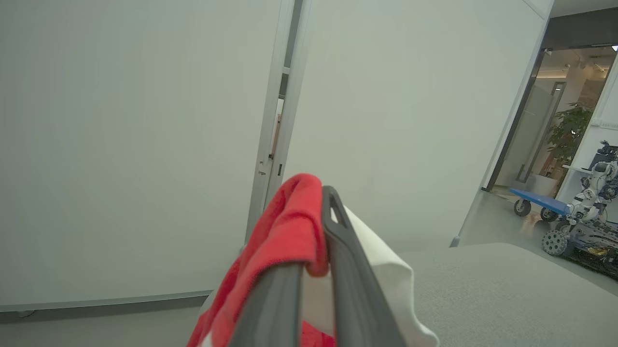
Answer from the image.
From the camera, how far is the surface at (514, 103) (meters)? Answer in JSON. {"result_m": 0.895}
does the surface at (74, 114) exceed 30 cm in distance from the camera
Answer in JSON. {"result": true}
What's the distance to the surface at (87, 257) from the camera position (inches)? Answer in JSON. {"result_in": 20.7}
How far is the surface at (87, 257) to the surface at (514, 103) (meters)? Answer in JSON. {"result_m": 1.449}
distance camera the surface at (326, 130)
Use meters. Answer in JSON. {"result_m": 0.656}
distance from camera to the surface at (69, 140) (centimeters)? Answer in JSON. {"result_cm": 44.5}
